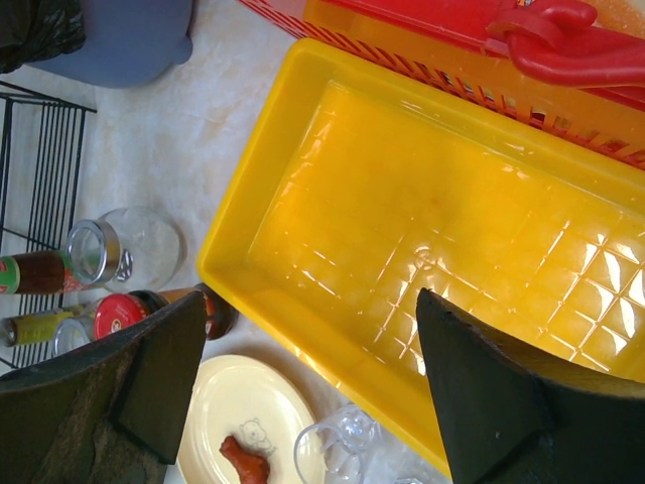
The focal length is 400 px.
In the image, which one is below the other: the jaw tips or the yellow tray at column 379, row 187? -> The jaw tips.
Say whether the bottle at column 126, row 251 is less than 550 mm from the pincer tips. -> Yes.
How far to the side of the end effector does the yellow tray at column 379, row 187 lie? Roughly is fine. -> Right: 58 mm.
